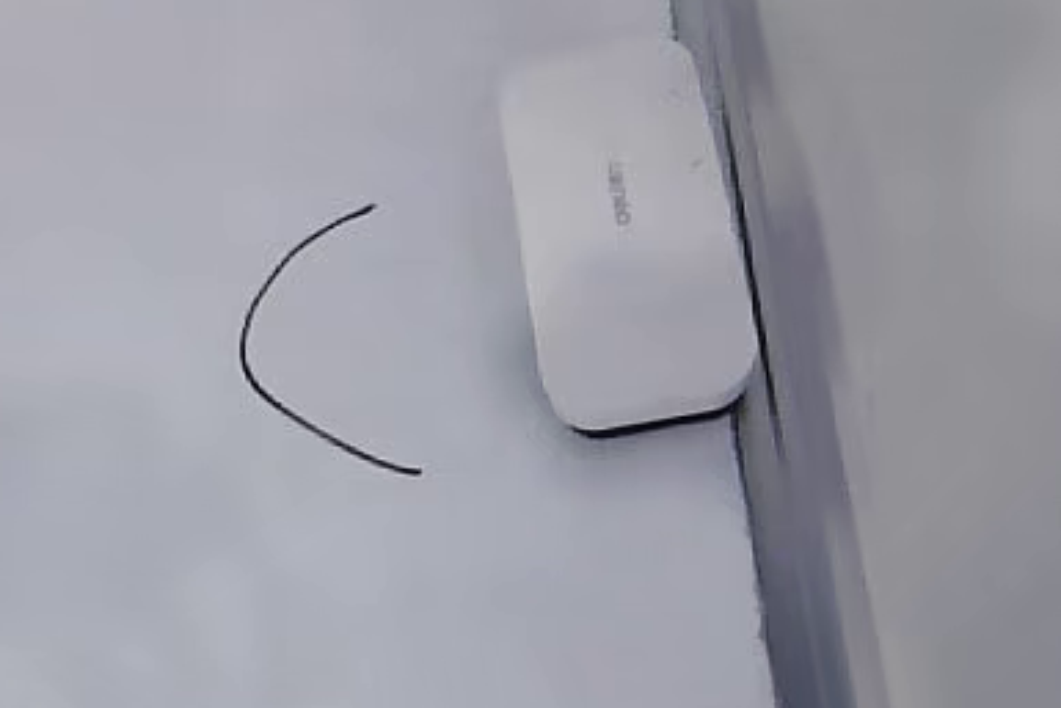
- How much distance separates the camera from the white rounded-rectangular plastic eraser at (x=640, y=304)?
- 39.0 centimetres
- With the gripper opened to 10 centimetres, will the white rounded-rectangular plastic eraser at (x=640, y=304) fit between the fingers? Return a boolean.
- true
